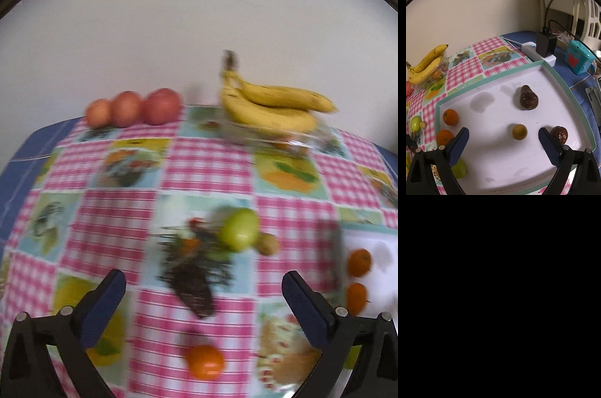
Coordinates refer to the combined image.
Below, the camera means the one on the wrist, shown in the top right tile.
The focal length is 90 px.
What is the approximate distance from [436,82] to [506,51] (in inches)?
10.86

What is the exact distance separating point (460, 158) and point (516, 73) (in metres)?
0.219

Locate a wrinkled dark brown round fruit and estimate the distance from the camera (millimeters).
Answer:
(559, 135), 112 millimeters

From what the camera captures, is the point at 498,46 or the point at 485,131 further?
the point at 498,46

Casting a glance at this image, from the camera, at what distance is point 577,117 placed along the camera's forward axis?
5.45 inches

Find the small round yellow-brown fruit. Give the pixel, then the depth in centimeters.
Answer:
(519, 132), 13.5 centimeters

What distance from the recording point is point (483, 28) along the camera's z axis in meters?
0.325

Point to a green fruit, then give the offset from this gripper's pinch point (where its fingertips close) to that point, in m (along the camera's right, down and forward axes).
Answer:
(459,170), offset (-0.075, 0.077, -0.022)

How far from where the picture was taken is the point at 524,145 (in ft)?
0.459

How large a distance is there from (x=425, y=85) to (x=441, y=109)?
0.588 ft

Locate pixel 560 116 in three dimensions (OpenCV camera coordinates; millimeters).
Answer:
(112, 35, 154)

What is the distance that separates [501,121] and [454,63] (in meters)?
0.298

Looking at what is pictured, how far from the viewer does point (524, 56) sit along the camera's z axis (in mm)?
246

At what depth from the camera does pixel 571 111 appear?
152mm

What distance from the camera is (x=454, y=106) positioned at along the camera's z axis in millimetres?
199

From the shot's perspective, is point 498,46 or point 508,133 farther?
point 498,46

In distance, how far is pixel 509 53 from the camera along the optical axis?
0.889 feet

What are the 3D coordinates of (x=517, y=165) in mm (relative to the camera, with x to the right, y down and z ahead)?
(24, 115, 123)

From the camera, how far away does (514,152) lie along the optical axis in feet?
0.446

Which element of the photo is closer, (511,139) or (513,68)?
(511,139)

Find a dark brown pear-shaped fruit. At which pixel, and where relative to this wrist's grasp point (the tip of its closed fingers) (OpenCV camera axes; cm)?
(528,98), offset (4.2, -4.3, 2.4)
